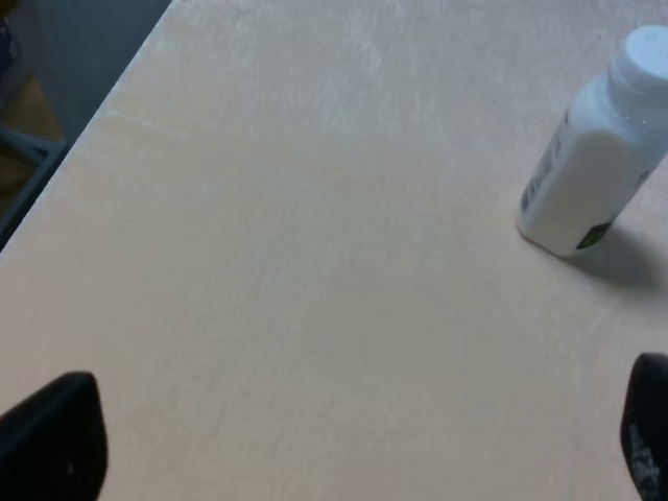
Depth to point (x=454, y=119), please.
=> 48.5 cm or so.
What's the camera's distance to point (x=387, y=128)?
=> 47.4 cm from the camera.
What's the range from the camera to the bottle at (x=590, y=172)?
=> About 35.1 cm.
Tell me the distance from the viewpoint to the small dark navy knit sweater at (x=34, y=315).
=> I can't find the small dark navy knit sweater in this picture.
